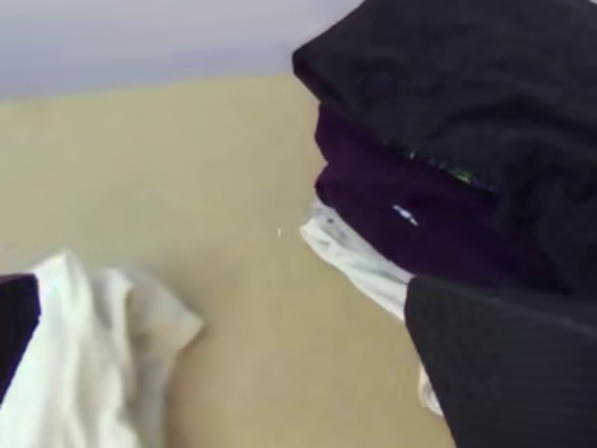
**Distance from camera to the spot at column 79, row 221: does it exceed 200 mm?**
yes

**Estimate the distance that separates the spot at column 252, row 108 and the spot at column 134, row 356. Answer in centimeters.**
24.4 cm

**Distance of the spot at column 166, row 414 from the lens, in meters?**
0.399 m

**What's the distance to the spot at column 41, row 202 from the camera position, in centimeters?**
49.3 cm

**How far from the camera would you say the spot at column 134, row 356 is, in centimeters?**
42.2 cm

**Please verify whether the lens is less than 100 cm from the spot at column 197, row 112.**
yes

